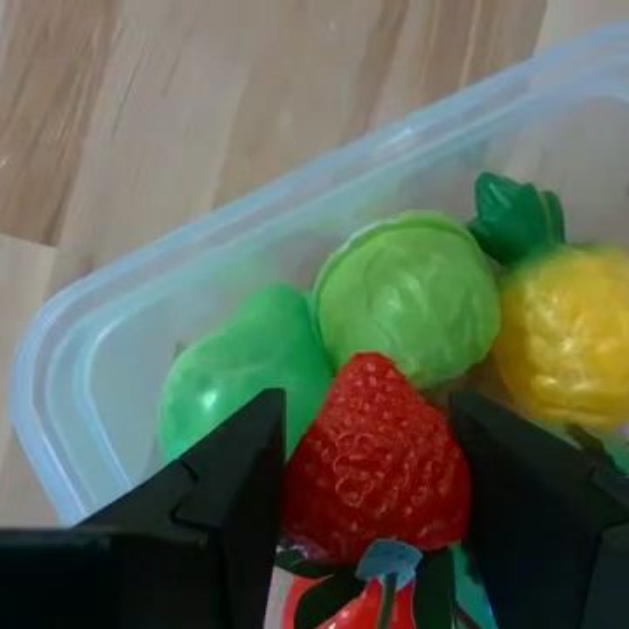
<question>For someone opposite the camera, to bring the red strawberry at pixel (378, 469) closer to the tupperware, should I say move it to your right or left?</question>
<answer>left</answer>
<question>If you cropped rows off the bottom of the photo one at a time, which of the tupperware or the red strawberry at pixel (378, 469) would disappear first?</question>
<answer>the red strawberry</answer>
<question>If the camera focused exactly on the red strawberry at pixel (378, 469), would the tupperware be blurred because it lies behind the focus or in front of the focus?</question>
<answer>behind the focus</answer>
<question>Which way, left or right, should the tupperware be pushed, as seen from the camera, to bring it to the middle of the picture?</question>
<answer>left</answer>
<question>Using the usual image convention with the origin at the top-left corner, which has a smaller row index: the tupperware or the red strawberry at pixel (378, 469)?</question>
<answer>the tupperware</answer>
